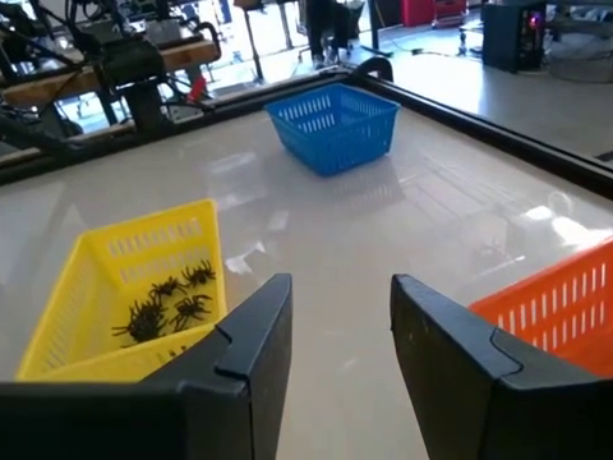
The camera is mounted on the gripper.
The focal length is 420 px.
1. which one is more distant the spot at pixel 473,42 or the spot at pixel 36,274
the spot at pixel 473,42
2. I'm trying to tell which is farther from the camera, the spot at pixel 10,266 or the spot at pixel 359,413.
the spot at pixel 10,266
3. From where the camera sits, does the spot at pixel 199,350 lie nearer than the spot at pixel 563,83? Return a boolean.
true
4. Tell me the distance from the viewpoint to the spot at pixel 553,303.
about 21.4 centimeters
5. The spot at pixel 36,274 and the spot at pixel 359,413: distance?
about 35.0 centimeters
